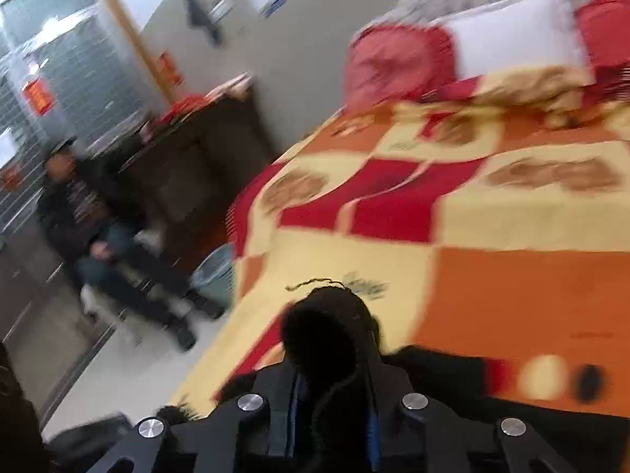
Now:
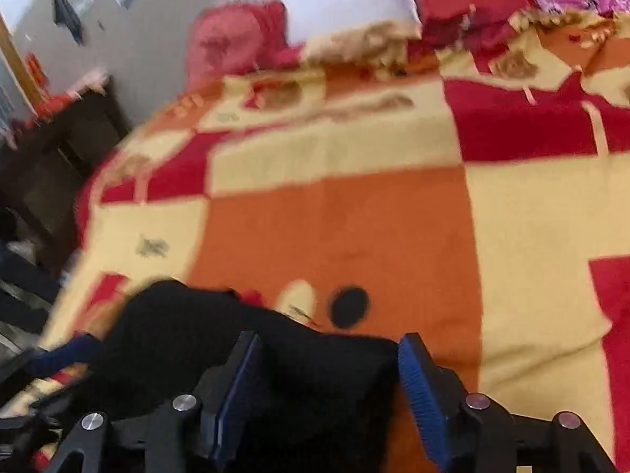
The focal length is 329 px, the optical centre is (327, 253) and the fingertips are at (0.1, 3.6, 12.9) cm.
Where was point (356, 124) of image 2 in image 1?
[589, 199]
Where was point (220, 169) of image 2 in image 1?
[452, 223]
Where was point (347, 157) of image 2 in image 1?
[586, 233]
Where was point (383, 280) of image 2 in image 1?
[618, 361]
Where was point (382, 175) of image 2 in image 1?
[612, 255]
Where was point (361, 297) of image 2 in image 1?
[597, 374]
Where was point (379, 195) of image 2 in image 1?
[610, 275]
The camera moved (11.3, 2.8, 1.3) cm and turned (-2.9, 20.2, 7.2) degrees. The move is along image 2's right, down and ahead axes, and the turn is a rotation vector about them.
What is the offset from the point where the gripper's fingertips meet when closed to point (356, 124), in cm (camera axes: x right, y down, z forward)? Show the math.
Same point in image 1: (589, 199)
Lens distortion: too large to triangulate
Depth by eye: about 26.8 cm
Right of the camera: about 2.4 cm
Down from the camera: about -11.1 cm
Offset = (right, down, depth) - fingertips = (2.4, -11.1, 26.8) - (0.1, 3.6, 12.9) = (2.3, -14.7, 13.9) cm
If I closed now, would that point be between the fingertips? no
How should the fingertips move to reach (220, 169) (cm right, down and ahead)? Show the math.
Same point in image 1: (452, 223)
Lens distortion: too large to triangulate
Depth by eye: about 31.8 cm
Right of the camera: about -11.1 cm
Down from the camera: about -8.6 cm
Offset = (right, down, depth) - fingertips = (-11.1, -8.6, 31.8) - (0.1, 3.6, 12.9) = (-11.2, -12.2, 18.9) cm
If I closed now, would that point be between the fingertips? no
